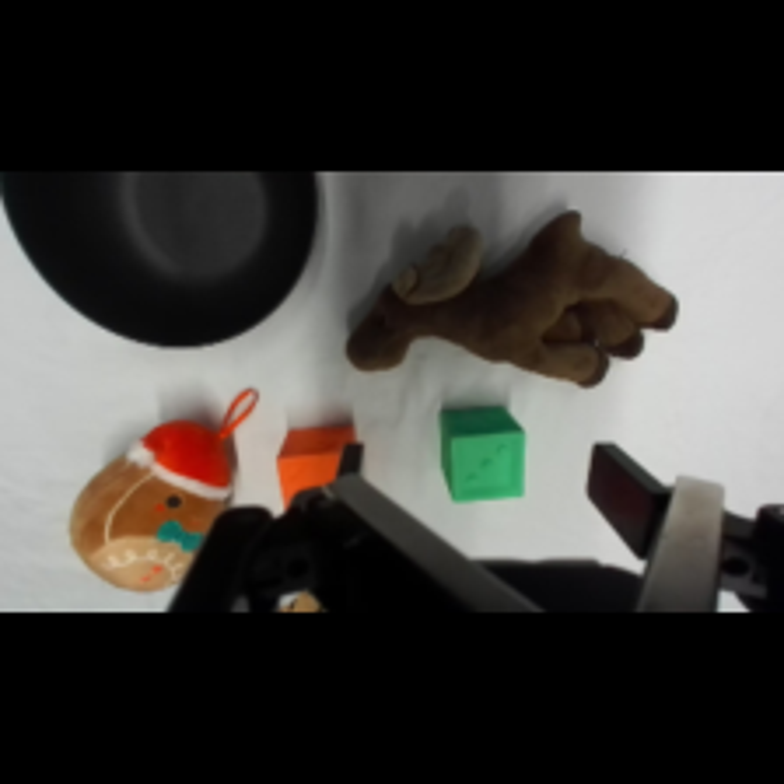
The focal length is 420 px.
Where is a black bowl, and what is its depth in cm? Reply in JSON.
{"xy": [166, 246], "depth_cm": 30.0}
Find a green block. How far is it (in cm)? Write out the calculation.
Position in the image: (481, 453)
Edges: (481, 407), (481, 498)
Span in the image = 498 - 407 = 91 px
True span ≈ 7.2 cm
Depth = focal length · true span / span in the image = 420 · 7.2 / 91 = 33.2 cm
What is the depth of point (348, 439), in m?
0.330
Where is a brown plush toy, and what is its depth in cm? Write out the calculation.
Position in the image: (516, 306)
Edges: (391, 284), (677, 307)
Span in the image = √((677 - 391)² + (307 - 284)²) = 287 px
True span ≈ 20.5 cm
Depth = focal length · true span / span in the image = 420 · 20.5 / 287 = 30.0 cm
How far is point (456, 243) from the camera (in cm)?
27.7
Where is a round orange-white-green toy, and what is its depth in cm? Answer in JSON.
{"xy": [148, 498], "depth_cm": 28.8}
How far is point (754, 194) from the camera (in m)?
0.316
